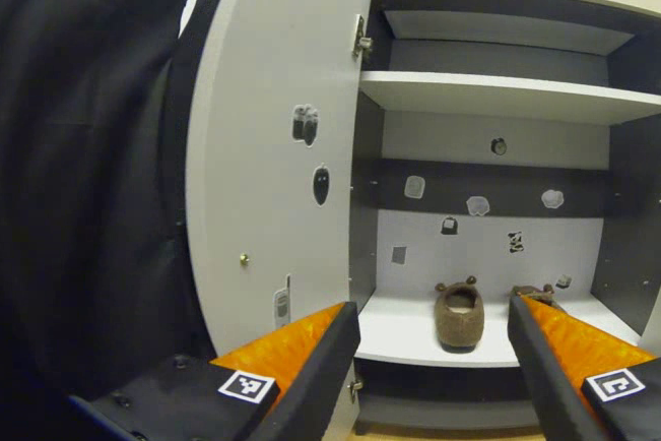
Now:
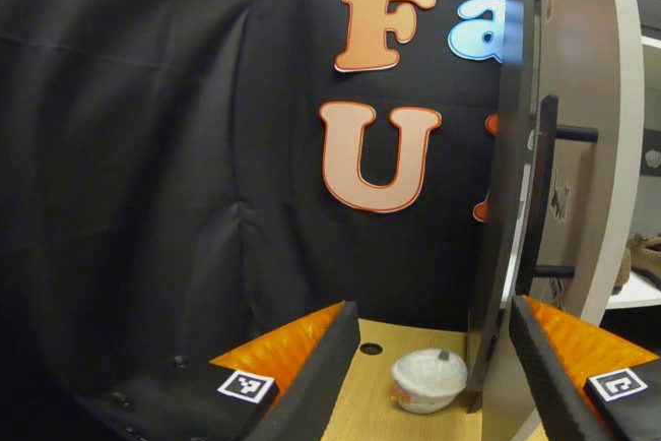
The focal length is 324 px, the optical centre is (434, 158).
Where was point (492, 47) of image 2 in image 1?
hidden
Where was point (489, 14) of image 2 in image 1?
hidden
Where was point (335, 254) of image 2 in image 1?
hidden
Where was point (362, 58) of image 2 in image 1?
hidden
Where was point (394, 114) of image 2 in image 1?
hidden
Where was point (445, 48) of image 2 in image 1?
hidden
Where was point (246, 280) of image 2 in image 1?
[186, 309]
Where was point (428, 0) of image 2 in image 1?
hidden
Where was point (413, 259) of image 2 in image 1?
hidden
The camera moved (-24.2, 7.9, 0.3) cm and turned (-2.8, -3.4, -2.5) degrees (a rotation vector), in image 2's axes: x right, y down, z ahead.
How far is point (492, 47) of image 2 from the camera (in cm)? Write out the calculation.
Match in image 1: hidden, so can't triangulate
Estimated depth ≈ 86.0 cm
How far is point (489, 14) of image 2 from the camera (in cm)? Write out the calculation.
Match in image 1: hidden, so can't triangulate
Estimated depth ≈ 87.8 cm
